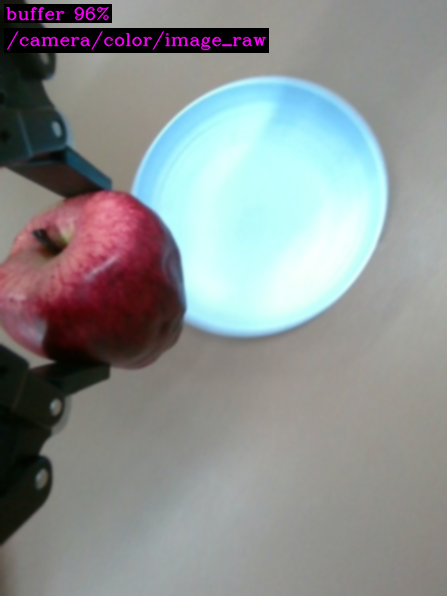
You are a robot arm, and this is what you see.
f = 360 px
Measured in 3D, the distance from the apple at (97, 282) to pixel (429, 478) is 264 millimetres.
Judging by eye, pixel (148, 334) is 145 millimetres from the camera.
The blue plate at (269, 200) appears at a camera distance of 291 millimetres.
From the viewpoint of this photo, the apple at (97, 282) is 127 millimetres away.
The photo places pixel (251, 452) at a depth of 289 millimetres.
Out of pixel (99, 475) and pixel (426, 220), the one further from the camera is pixel (99, 475).
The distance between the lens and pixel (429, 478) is 252 millimetres.
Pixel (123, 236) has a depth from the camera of 134 millimetres.
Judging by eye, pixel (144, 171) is 306 millimetres from the camera.
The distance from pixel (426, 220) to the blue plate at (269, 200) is 117 millimetres.
